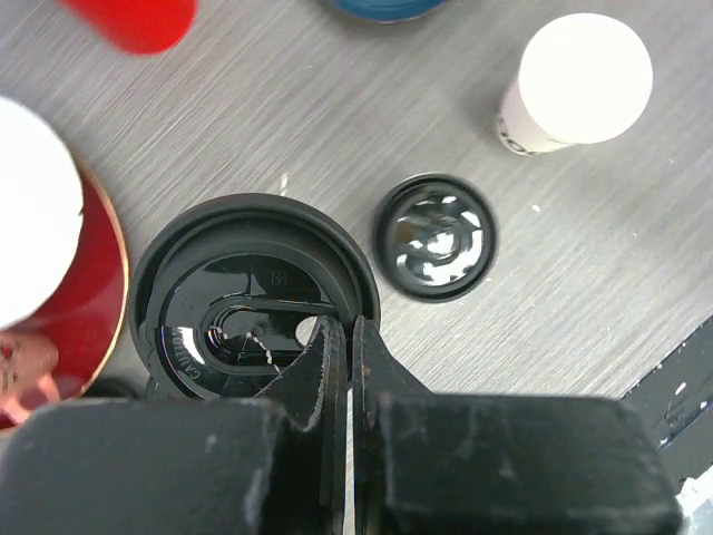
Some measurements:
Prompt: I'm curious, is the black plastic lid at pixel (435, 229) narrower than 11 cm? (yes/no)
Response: yes

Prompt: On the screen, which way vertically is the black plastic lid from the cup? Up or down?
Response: down

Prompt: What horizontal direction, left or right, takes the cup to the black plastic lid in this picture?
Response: left

